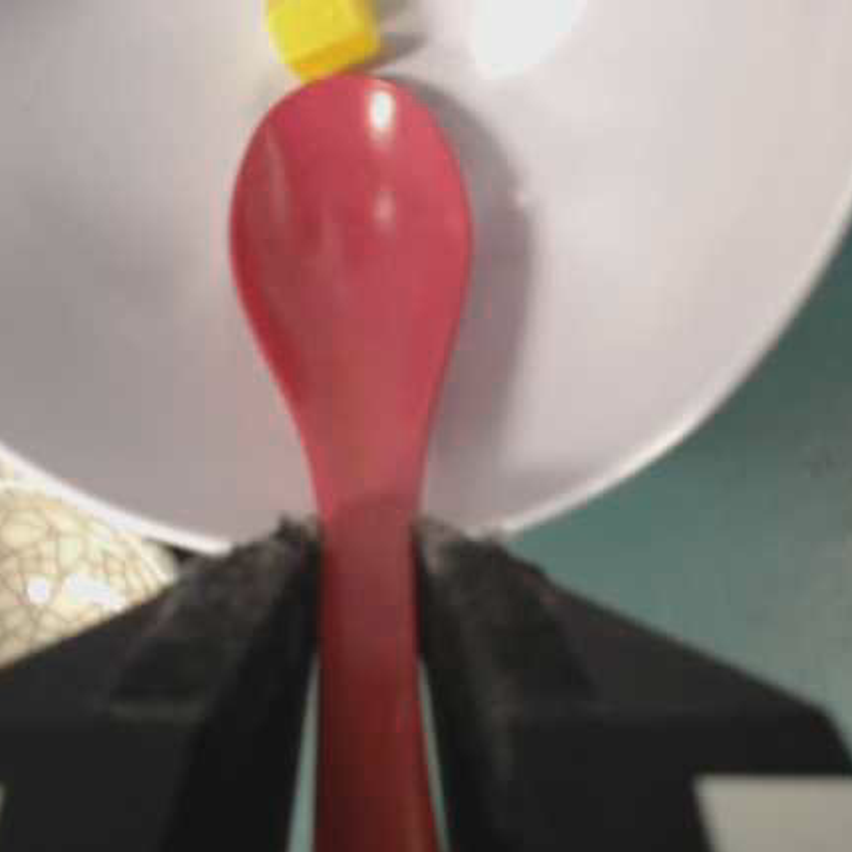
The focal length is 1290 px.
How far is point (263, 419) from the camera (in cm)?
20.1
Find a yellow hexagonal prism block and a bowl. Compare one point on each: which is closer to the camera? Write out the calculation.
Yellow hexagonal prism block: at (321, 32), depth ≈ 19.8 cm
Bowl: at (695, 359), depth ≈ 16.0 cm
Depths: 16.0 < 19.8
Answer: bowl
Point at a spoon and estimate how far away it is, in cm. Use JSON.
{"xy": [353, 261], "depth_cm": 18.1}
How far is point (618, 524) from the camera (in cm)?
24.3
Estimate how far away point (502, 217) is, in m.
0.205
